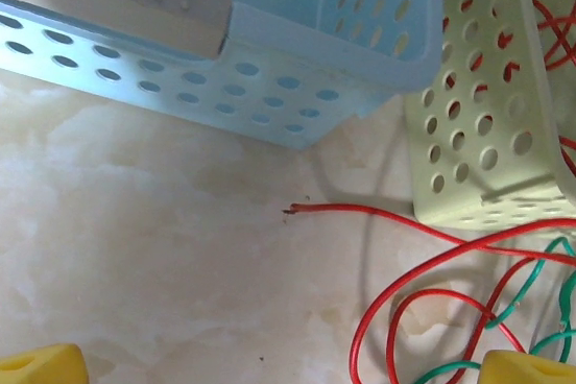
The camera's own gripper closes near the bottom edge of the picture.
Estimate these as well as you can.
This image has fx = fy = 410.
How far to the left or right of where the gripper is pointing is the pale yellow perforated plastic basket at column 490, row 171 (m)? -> right 0.082
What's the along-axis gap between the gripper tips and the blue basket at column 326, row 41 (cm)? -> 5.1
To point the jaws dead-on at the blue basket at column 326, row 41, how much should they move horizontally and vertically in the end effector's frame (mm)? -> right 11; up 67
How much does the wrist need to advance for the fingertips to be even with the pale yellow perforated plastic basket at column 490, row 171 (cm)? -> 8.4
